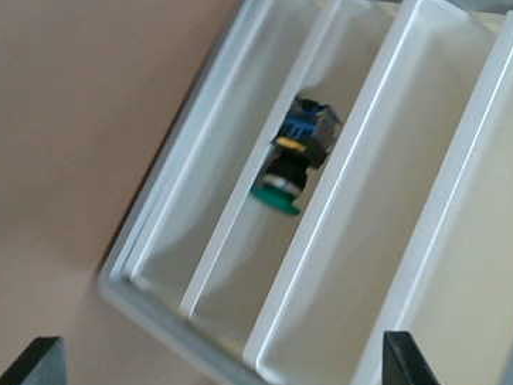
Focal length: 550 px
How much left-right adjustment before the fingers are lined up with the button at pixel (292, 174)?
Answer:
3.1 centimeters right
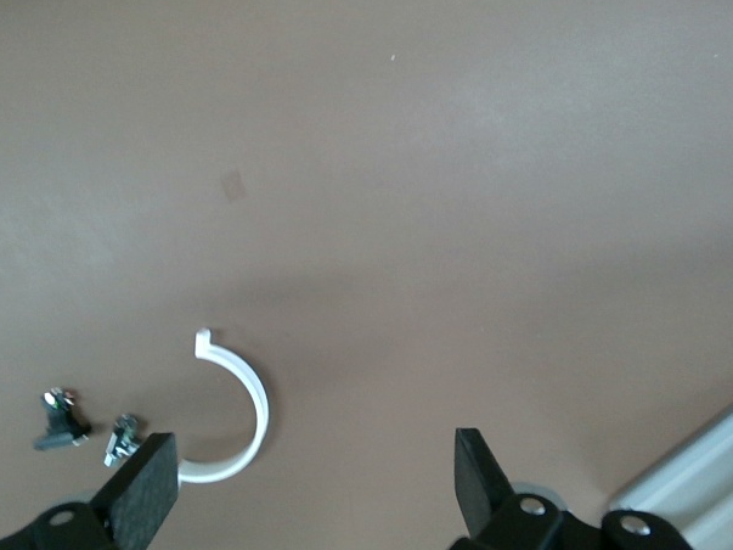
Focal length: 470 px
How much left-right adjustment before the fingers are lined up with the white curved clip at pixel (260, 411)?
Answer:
8.9 centimeters left
